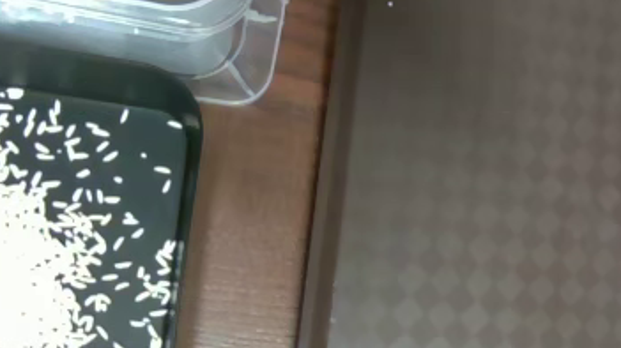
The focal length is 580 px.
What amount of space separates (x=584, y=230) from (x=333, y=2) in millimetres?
177

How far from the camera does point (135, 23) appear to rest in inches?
7.35

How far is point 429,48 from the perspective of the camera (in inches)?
11.50

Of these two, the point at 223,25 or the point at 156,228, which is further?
the point at 156,228

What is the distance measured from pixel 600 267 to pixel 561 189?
1.88 inches

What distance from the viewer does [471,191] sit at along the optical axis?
286mm

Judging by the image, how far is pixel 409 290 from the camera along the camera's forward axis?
0.277m

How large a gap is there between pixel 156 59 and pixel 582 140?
21.5cm

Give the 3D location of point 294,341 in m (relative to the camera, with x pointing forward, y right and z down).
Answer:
(0.271, -0.007, 0.079)

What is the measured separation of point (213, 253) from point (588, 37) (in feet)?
0.749

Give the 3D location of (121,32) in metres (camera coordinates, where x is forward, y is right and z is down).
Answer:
(0.202, -0.060, -0.046)

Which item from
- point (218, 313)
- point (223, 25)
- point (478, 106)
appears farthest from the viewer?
point (478, 106)

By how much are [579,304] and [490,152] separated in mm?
94

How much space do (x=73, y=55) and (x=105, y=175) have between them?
0.171ft

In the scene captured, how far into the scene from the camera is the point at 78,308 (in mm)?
264

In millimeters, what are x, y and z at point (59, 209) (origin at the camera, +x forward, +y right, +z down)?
(268, -107, 16)

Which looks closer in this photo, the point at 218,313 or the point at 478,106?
the point at 218,313

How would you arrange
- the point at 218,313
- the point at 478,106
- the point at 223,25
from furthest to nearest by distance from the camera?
1. the point at 478,106
2. the point at 218,313
3. the point at 223,25

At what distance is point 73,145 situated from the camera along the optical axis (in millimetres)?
271

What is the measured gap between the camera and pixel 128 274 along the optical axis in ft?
0.877

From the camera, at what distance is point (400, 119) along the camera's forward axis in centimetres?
28.6

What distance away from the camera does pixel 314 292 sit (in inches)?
10.74

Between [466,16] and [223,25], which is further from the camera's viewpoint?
[466,16]
